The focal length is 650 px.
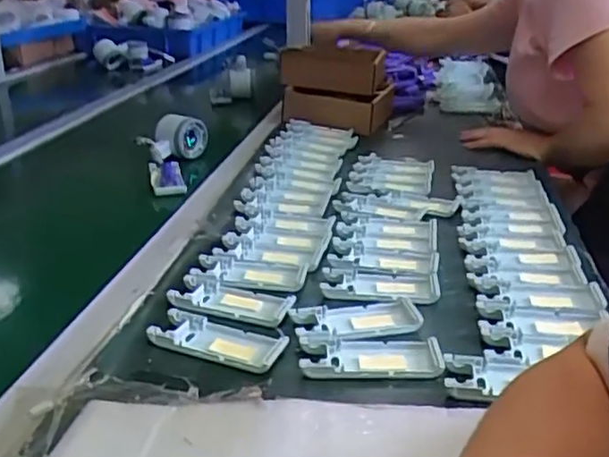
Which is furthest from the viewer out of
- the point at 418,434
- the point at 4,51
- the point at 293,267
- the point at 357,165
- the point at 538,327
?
the point at 4,51

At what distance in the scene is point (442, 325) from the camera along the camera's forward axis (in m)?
0.536

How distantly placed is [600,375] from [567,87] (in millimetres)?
563

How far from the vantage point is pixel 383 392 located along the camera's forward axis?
0.472m

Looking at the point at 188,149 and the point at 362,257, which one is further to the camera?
the point at 188,149

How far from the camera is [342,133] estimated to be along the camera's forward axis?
3.366 ft

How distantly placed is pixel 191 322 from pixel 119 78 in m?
1.311

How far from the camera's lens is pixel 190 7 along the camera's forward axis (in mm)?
1867

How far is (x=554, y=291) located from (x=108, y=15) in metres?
1.615

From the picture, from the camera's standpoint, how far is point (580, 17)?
74.2 cm

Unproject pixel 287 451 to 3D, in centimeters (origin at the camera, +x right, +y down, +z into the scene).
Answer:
(-1.0, 13.1, 38.1)

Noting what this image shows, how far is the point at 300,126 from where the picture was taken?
1.018m

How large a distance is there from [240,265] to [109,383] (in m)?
0.197

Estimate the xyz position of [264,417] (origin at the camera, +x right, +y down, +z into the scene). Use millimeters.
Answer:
(-25, 119, 407)

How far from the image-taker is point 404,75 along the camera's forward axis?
1.337m

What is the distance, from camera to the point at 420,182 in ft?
2.715

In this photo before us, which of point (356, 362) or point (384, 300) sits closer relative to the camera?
point (356, 362)

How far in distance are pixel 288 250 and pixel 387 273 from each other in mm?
109

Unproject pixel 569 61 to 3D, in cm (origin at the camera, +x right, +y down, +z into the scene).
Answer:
(31.7, -20.0, 77.0)

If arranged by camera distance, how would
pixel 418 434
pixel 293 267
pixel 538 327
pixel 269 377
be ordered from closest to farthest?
pixel 418 434 → pixel 269 377 → pixel 538 327 → pixel 293 267

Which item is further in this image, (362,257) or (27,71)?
(27,71)

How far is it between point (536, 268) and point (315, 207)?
257 millimetres

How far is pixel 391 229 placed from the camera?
70.5cm
